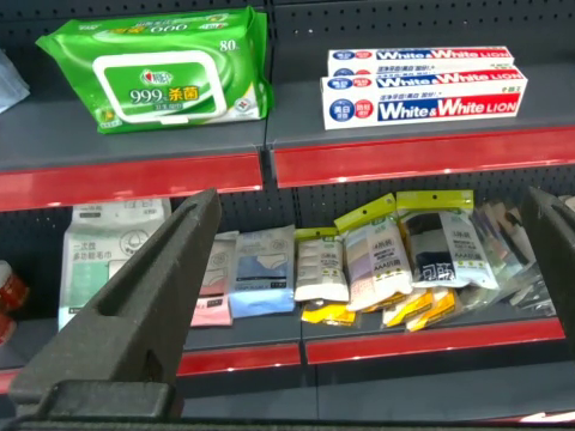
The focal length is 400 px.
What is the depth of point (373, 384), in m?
1.015
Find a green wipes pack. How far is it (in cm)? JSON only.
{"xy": [161, 72], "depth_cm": 38.3}
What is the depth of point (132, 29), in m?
0.385
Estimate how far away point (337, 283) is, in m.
0.741
